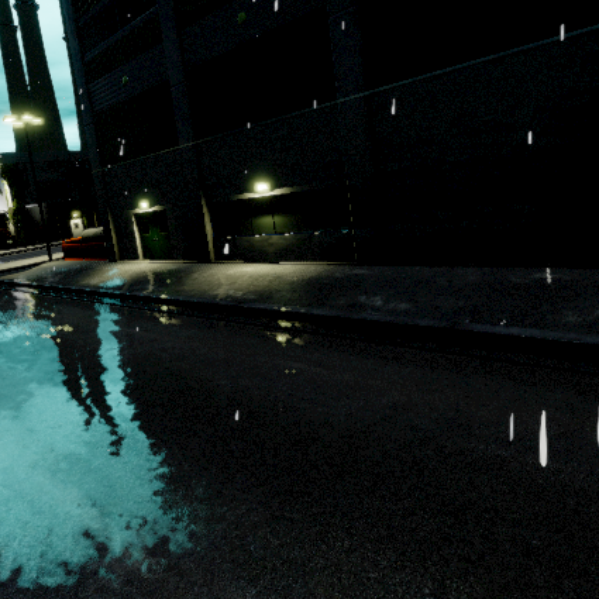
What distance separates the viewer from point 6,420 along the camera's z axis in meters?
6.57

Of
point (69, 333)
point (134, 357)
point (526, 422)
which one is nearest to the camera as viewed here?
point (526, 422)

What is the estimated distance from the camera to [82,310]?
44.0 ft

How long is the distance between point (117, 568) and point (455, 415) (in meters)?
3.84

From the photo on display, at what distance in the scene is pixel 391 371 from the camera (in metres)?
6.95

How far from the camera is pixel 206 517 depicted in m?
4.28

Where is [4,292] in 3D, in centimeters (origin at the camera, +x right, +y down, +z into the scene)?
(-1329, -31, 1905)

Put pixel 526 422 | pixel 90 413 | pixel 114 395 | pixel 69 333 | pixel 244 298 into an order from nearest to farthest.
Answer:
1. pixel 526 422
2. pixel 90 413
3. pixel 114 395
4. pixel 69 333
5. pixel 244 298

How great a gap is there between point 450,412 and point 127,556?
375 cm

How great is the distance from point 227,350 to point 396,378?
10.8ft

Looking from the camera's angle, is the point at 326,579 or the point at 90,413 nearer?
the point at 326,579

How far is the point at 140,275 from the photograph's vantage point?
749 inches

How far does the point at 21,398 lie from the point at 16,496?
3053mm

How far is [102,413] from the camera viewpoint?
6495 millimetres

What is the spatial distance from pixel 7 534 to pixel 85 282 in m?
17.6

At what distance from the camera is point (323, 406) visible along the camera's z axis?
6102 millimetres

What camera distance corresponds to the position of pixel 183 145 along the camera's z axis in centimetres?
1800

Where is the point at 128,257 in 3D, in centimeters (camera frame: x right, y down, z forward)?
(-925, -230, 2335)

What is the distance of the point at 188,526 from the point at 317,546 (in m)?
1.18

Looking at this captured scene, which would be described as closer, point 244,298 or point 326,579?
point 326,579

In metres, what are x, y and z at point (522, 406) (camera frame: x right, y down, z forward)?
(2.51, 1.18, 5.68)

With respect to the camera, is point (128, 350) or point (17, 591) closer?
point (17, 591)

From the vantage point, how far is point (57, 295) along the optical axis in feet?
53.3
